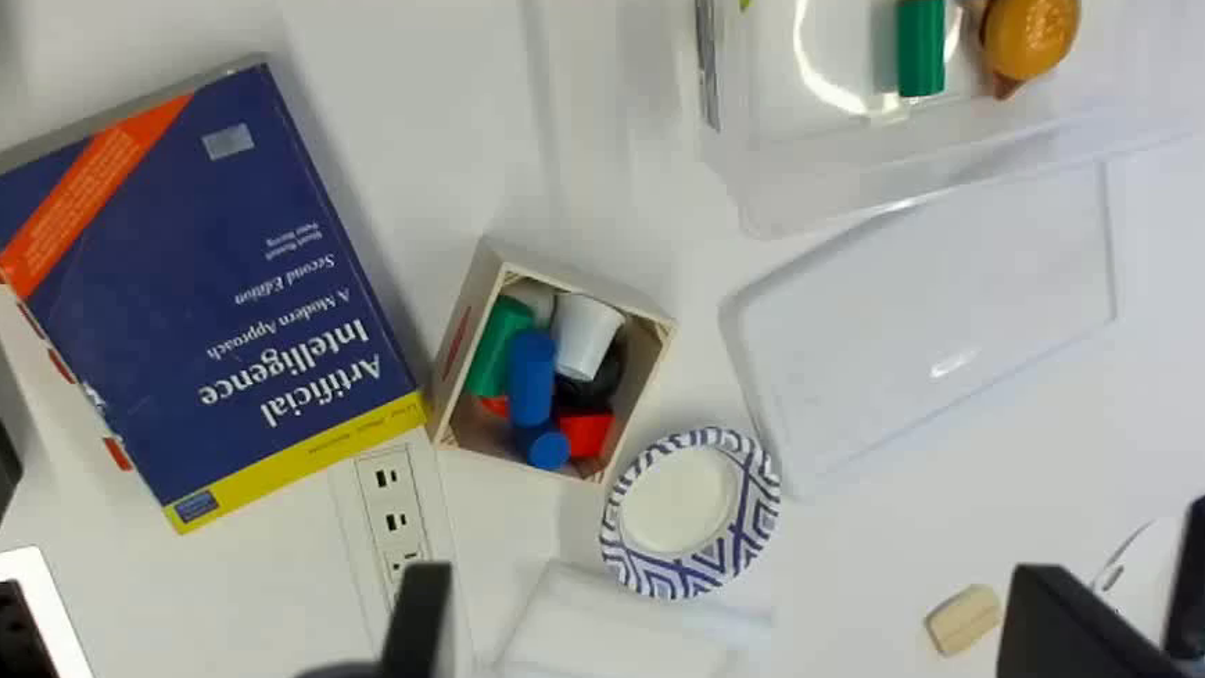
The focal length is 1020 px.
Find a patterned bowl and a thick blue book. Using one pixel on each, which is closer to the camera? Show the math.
Patterned bowl: pixel (689, 513), depth ≈ 82.7 cm
Thick blue book: pixel (154, 222), depth ≈ 57.6 cm
Comparison: 57.6 < 82.7
Closer: thick blue book
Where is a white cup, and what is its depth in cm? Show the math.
Position in the image: (585, 322)
Edge pixels: (558, 372), (594, 300)
Apparent size = √((594 − 558)² + (372 − 300)²) = 80 px
Actual size ≈ 5.1 cm
Distance = focal length × actual size / apparent size = 1020 × 5.1 / 80 = 65.0 cm
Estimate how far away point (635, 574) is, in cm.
80.8
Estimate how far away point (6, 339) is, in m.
0.626
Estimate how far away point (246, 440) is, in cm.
65.2
